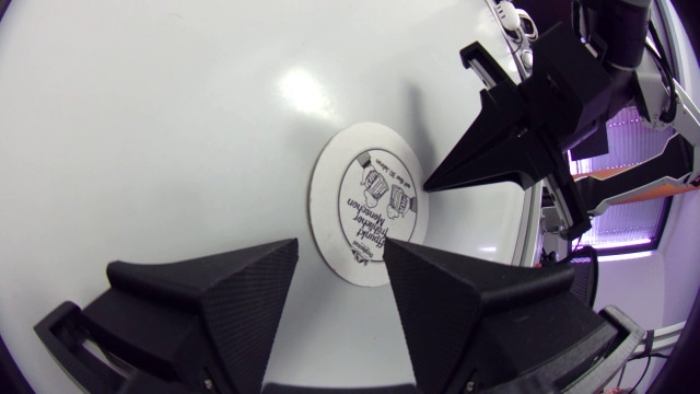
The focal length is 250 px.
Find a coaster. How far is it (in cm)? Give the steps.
Pixel: (368, 197)
Edges: (369, 123), (369, 286)
Size in pixels = 286 − 123 = 163 px
True size ≈ 10.1 cm
Depth = focal length × true size ÷ size in pixels = 250 × 10.1 ÷ 163 = 15.5 cm
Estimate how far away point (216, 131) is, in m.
0.100
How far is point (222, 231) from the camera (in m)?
0.097
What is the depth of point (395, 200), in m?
0.160
